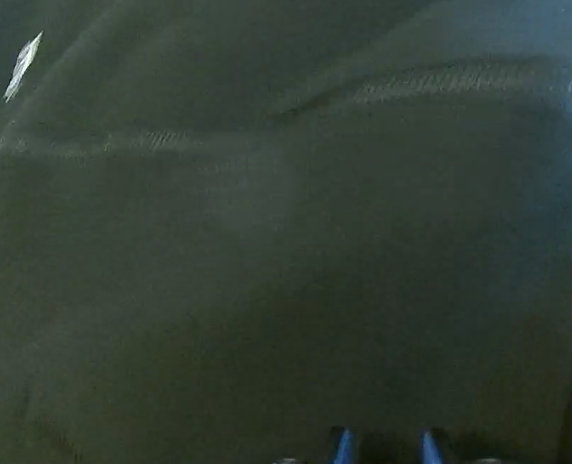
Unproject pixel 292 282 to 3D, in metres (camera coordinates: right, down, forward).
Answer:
(0.002, 0.016, 0.168)

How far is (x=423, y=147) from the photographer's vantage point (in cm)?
16.5

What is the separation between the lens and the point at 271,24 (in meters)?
0.222

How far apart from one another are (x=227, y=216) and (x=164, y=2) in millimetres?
144

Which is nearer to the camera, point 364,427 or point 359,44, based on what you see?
point 364,427

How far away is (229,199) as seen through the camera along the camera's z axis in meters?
0.192

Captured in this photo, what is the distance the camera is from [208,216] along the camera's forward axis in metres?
0.194

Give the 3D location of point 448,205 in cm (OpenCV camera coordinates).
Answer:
(4.9, -0.9, 15.5)

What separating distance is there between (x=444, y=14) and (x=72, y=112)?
0.619 ft

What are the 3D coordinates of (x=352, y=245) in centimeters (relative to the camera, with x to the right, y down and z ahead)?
(2.1, 0.4, 16.4)

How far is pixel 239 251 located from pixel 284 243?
1.7 centimetres

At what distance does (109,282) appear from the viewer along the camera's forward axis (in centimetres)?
20.3

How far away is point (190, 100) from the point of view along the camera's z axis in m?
0.225

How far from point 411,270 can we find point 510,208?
36 mm

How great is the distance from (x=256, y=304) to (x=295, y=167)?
0.049 meters

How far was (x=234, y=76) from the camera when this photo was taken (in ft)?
0.723

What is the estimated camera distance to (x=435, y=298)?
0.490 feet

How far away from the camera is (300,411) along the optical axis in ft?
0.508

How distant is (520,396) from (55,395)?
0.573 feet

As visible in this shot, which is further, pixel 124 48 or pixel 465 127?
pixel 124 48
